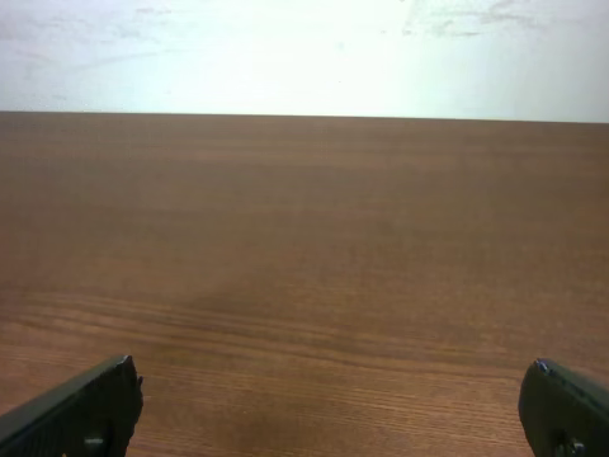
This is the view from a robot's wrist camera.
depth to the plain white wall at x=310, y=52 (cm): 56.3
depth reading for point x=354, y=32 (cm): 53.5
